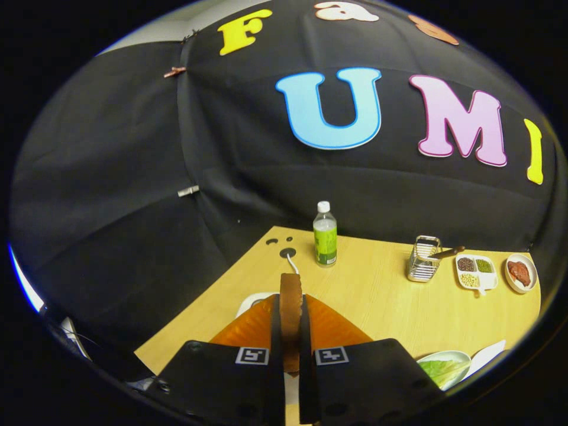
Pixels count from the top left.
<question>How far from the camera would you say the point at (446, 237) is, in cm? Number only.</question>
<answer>49.5</answer>
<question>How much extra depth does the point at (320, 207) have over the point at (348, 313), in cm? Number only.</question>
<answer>12.2</answer>
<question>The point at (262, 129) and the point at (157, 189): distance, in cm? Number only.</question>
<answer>50.9</answer>
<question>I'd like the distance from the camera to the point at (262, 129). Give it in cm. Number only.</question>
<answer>62.8</answer>
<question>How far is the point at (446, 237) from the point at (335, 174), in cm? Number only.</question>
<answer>47.5</answer>
